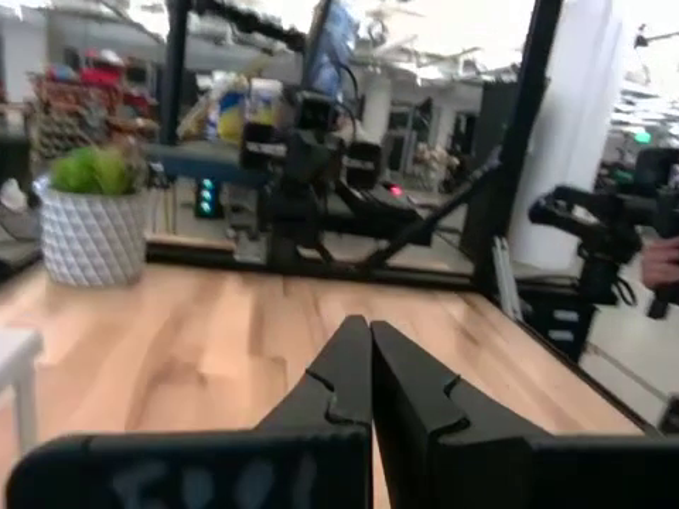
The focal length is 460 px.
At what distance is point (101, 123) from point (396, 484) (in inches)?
179.61

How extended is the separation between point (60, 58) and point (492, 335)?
443.6 cm

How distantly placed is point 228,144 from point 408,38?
10.491 ft

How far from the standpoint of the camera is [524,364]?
0.500 metres

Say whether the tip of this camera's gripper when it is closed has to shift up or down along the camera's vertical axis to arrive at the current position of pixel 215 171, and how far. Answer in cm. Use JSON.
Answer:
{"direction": "up", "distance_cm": 19.5}

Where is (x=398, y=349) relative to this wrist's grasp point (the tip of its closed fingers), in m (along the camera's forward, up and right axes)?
(-0.023, 0.002, 0.003)

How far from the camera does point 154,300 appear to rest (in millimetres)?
479

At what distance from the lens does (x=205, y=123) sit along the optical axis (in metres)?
1.262

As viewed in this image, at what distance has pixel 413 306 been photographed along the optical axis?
59.5 centimetres

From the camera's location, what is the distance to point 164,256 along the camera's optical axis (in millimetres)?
605

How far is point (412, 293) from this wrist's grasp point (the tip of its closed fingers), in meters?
0.533

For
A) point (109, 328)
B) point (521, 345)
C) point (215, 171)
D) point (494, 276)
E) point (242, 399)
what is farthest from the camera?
point (215, 171)

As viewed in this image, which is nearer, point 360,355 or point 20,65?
point 360,355

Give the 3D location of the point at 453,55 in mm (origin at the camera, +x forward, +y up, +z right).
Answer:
(3850, 1664, 952)

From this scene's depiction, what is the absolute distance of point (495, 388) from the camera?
1.454 ft

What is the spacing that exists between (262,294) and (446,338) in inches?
8.67

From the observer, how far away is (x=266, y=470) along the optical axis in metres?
0.036

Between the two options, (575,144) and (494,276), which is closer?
(494,276)

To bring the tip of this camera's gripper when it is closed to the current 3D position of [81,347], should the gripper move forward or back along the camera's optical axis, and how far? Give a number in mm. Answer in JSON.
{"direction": "forward", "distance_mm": 269}

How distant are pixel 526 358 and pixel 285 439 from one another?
53.6 centimetres

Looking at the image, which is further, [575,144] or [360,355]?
[575,144]

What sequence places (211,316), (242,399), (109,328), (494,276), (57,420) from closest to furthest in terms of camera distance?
(57,420) → (242,399) → (109,328) → (211,316) → (494,276)

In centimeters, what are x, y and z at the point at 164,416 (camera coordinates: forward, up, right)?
(32.3, -11.6, -12.5)

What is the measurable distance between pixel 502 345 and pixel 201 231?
47.2 centimetres

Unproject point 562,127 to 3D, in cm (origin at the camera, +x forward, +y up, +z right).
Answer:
(372.8, 102.5, 180.4)

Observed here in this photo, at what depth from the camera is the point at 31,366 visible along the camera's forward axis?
0.218 m

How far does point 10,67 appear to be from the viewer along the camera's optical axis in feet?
11.782
